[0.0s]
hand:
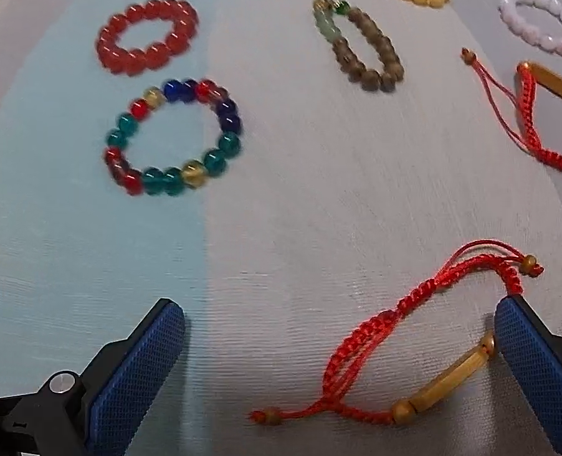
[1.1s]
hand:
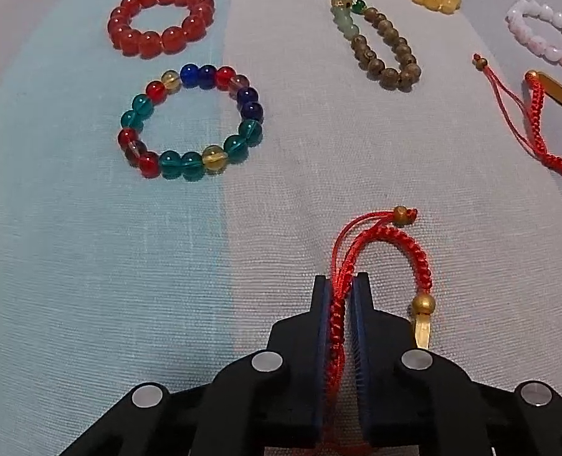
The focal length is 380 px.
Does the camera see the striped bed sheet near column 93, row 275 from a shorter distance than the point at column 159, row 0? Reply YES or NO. YES
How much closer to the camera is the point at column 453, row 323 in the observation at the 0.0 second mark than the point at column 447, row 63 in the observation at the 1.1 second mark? 0.060 meters
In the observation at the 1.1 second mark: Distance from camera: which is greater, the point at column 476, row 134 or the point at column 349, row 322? the point at column 476, row 134
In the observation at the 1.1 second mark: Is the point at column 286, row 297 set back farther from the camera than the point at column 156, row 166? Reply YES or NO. NO
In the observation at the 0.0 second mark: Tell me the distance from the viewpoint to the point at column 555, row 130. 0.143 meters
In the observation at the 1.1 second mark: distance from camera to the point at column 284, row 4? 0.202 meters
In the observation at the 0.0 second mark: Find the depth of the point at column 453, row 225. 0.129 meters
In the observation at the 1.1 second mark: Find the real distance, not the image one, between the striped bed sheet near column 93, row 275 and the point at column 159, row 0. 0.182 meters
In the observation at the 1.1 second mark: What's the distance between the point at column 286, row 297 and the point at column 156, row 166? 0.074 meters
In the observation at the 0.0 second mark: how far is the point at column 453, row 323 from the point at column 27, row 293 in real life 0.167 meters
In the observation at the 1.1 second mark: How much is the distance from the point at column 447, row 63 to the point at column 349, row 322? 0.145 meters
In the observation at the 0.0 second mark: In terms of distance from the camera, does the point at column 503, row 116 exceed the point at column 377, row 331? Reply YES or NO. YES
